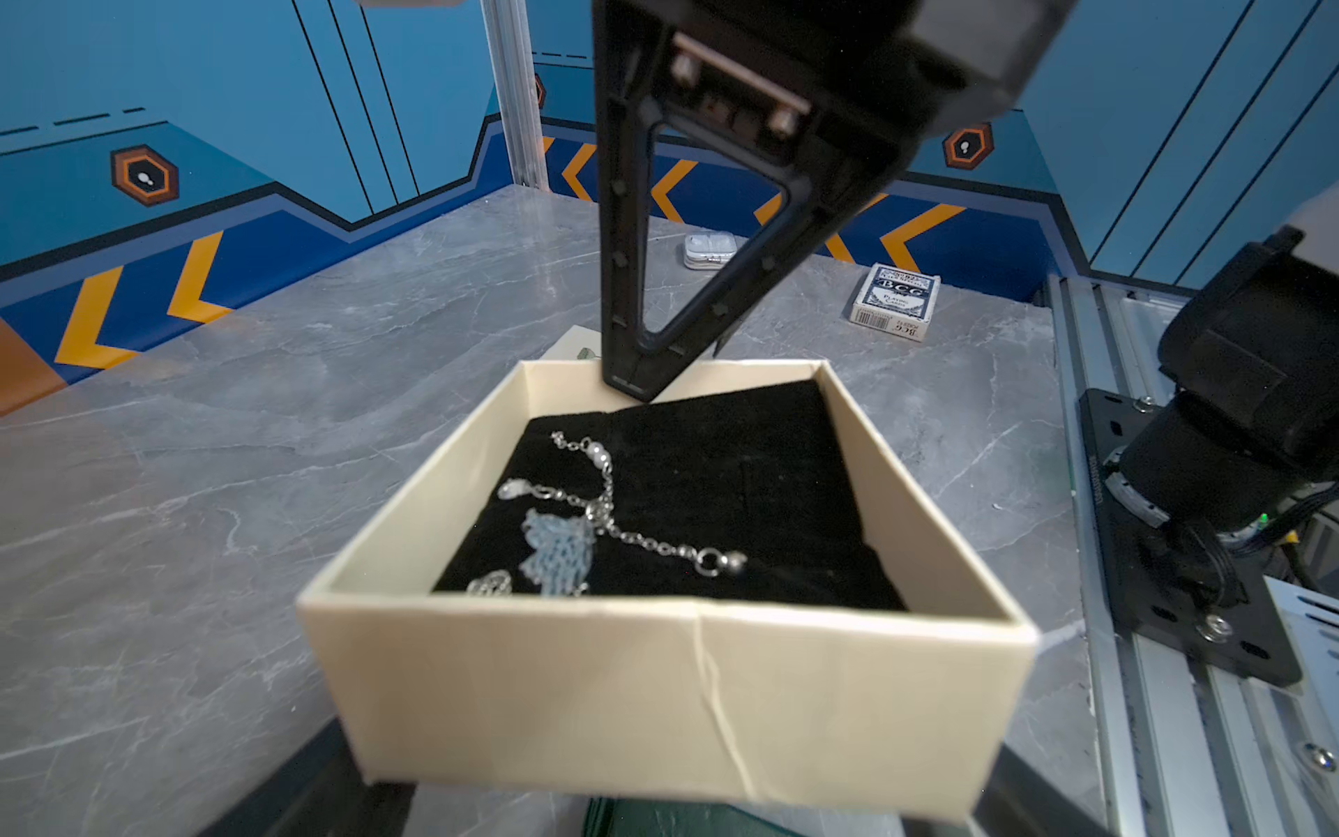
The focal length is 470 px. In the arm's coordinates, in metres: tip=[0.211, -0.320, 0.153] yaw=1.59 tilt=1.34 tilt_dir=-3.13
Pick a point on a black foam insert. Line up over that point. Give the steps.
Black foam insert: at (727, 466)
Spot straight below the gripper: below the image
Error right in the image ≈ 0.018 m
Error up in the image ≈ 0.040 m
Image right, in the arm's axes = (cos(yaw), sin(yaw)) = (cos(1.59), sin(1.59)) = (-0.019, 1.000)
Image up, in the arm's axes = (-sin(yaw), cos(yaw)) = (-1.000, -0.019)
Move = error right × image right + error up × image up = 0.018 × (-0.019, 1.000) + 0.040 × (-1.000, -0.019) = (-0.040, 0.017) m
New position = tip + move = (0.211, -0.320) + (-0.040, 0.017) = (0.171, -0.303) m
Distance to move = √((-0.040)² + 0.017²) = 0.043 m
Lined up to begin with (within 0.02 m)? 0.043 ≥ 0.02, so no
